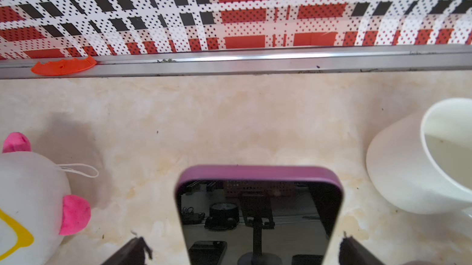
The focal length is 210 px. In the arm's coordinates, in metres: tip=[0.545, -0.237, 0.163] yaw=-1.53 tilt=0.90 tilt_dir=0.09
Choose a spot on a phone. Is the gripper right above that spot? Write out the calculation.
Phone: at (205, 251)
Where the gripper would land: (240, 251)
Offset right in the image ≈ -0.018 m
Offset up in the image ≈ 0.000 m
Image right, in the arm's axes = (cos(yaw), sin(yaw)) = (cos(-1.53), sin(-1.53)) = (0.041, -0.999)
Image up, in the arm's axes = (-sin(yaw), cos(yaw)) = (0.999, 0.041)
Move = offset right * image right + offset up * image up = -0.018 * (0.041, -0.999) + 0.000 * (0.999, 0.041) = (-0.001, 0.018) m
Goal = tip + move = (0.545, -0.237) + (-0.001, 0.018) = (0.544, -0.219) m
Distance to move = sqrt((-0.001)^2 + 0.018^2) = 0.018 m
Lined up (within 0.02 m)? 0.018 < 0.02, so yes
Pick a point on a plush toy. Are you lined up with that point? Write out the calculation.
Plush toy: at (13, 209)
Where the gripper would land: (240, 251)
Offset right in the image ≈ -0.209 m
Offset up in the image ≈ 0.027 m
Image right, in the arm's axes = (cos(yaw), sin(yaw)) = (cos(-1.53), sin(-1.53)) = (0.041, -0.999)
Image up, in the arm's axes = (-sin(yaw), cos(yaw)) = (0.999, 0.041)
Move = offset right * image right + offset up * image up = -0.209 * (0.041, -0.999) + 0.027 * (0.999, 0.041) = (0.018, 0.210) m
Goal = tip + move = (0.545, -0.237) + (0.018, 0.210) = (0.563, -0.027) m
Distance to move = sqrt(0.018^2 + 0.210^2) = 0.211 m
Lined up (within 0.02 m)? 0.211 >= 0.02, so no
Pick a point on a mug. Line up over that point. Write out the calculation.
Mug: at (464, 146)
Where the gripper would land: (240, 251)
Offset right in the image ≈ 0.219 m
Offset up in the image ≈ 0.080 m
Image right, in the arm's axes = (cos(yaw), sin(yaw)) = (cos(-1.53), sin(-1.53)) = (0.041, -0.999)
Image up, in the arm's axes = (-sin(yaw), cos(yaw)) = (0.999, 0.041)
Move = offset right * image right + offset up * image up = 0.219 * (0.041, -0.999) + 0.080 * (0.999, 0.041) = (0.089, -0.216) m
Goal = tip + move = (0.545, -0.237) + (0.089, -0.216) = (0.634, -0.453) m
Distance to move = sqrt(0.089^2 + (-0.216)^2) = 0.234 m
Already lined up (within 0.02 m)? 0.234 >= 0.02, so no
